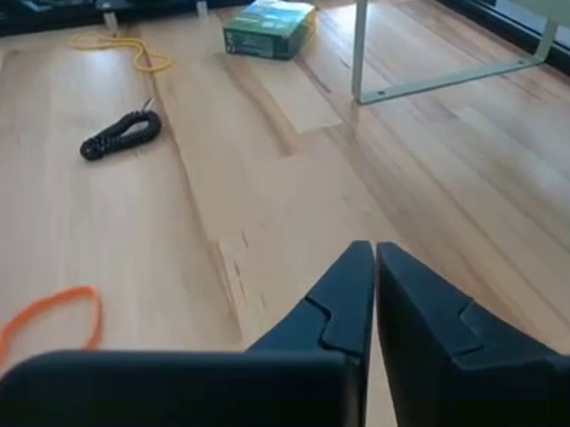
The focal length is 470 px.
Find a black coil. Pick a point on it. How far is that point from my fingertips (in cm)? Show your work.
Where the fingertips would meet: at (382, 261), depth ≈ 10.9 cm
Black coil: at (109, 142), depth ≈ 35.2 cm
Forward = object depth − fingertip depth = 35.2 − 10.9 = 24.3 cm
Right of the fingertips ≈ -18.4 cm
Down from the fingertips ≈ -4.9 cm
Distance = √(forward² + right² + down²) = √(24.3² + (-18.4)² + (-4.9)²) = 30.9 cm
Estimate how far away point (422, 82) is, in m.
0.454
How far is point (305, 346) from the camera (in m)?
0.060
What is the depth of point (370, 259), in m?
0.092
